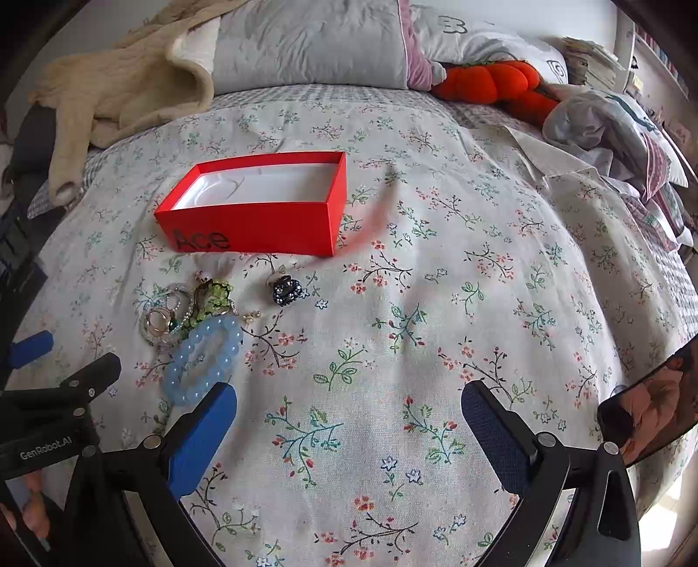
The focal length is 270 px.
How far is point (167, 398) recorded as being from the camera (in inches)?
6.34

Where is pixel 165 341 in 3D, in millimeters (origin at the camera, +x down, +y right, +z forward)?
(29, -158, 191)

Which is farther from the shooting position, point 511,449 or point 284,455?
point 284,455

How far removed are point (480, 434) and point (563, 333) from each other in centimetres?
18.3

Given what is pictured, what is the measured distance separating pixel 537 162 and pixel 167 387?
61.1 cm

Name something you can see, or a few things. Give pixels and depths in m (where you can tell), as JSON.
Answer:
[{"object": "dark hair clip", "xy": [287, 291], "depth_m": 0.201}, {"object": "orange plush", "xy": [493, 83]}, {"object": "green bead bracelet", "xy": [214, 301]}, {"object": "clear bead bracelet", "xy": [150, 325]}, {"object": "light blue bead bracelet", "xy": [205, 358]}]

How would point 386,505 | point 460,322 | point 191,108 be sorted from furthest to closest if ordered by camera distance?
point 191,108
point 460,322
point 386,505

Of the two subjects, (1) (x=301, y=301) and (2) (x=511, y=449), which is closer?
(2) (x=511, y=449)

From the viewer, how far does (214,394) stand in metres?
0.092

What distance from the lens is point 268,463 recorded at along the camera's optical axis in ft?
0.448

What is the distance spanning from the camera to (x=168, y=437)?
2.49 inches

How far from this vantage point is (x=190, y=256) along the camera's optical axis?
23.8cm

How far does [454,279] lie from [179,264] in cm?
26.8

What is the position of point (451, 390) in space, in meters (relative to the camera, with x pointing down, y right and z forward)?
(0.058, 0.070, 0.171)

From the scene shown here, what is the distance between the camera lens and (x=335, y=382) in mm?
171

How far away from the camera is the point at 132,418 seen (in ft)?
0.477

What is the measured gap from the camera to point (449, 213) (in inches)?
10.97

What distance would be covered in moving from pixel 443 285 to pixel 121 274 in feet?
1.128
